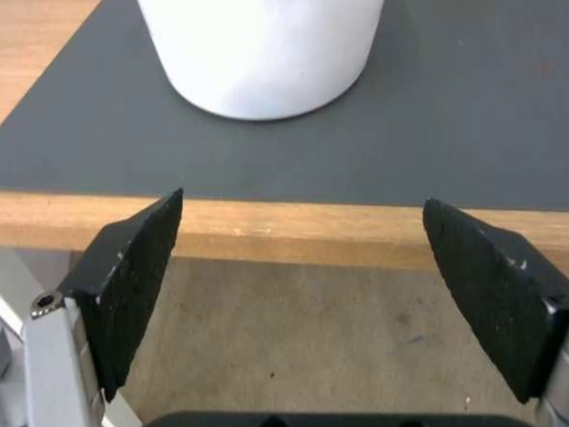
the point at column 495, row 405 distance from viewpoint	33.0 inches
the point at column 398, row 401/the point at column 259, row 72 farther from lens	The point at column 398, row 401
spatial distance the point at column 259, row 72 to the point at column 210, row 381	32.2 inches
the point at column 472, row 107 depth estimate	10.1 inches
Euclidean the point at column 472, row 107–the point at column 495, row 405	33.0 inches
farther one between the point at column 287, row 295 and the point at column 210, row 381	The point at column 287, row 295
the point at column 172, row 330 camera range	37.8 inches
